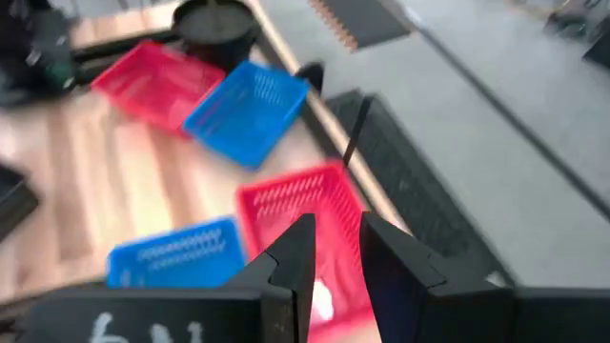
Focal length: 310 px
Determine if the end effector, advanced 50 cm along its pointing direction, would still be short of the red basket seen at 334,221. No.
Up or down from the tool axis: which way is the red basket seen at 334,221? Down.
